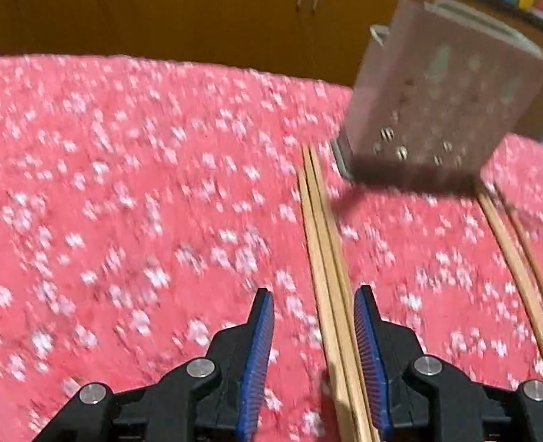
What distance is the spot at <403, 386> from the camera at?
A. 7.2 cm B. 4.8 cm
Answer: A
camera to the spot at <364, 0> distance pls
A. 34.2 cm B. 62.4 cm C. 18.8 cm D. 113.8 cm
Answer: D
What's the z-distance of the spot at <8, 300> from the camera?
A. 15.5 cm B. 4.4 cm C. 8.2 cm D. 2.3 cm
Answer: A
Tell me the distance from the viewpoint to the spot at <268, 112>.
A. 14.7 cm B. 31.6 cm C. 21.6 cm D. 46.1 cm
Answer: B
